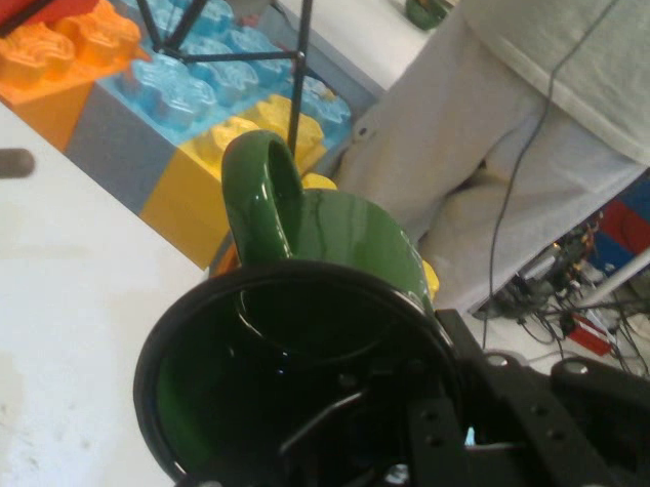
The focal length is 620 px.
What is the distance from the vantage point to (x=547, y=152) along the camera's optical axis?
1019mm

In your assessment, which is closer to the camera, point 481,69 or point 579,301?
point 481,69

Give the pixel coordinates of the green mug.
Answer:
[346,244]

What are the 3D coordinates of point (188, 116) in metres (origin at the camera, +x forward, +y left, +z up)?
(0.940, 0.207, 0.193)

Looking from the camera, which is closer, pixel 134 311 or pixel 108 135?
pixel 134 311

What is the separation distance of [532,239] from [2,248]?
34.46 inches

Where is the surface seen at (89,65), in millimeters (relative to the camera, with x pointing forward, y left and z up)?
(923, 347, 264)

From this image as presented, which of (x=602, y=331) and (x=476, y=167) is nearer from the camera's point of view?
(x=476, y=167)

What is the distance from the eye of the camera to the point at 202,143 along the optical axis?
0.933m

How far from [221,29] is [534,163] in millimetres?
642

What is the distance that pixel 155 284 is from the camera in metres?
0.582

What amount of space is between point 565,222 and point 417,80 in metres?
0.364

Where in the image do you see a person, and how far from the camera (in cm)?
(487, 151), 107.4 cm

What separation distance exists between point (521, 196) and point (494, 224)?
7.2 centimetres

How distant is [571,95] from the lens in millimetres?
948

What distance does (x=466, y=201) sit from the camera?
1.145 metres

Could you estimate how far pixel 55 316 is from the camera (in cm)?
50.5

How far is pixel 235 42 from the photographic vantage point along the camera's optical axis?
119.2cm

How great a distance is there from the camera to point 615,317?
104.48 inches
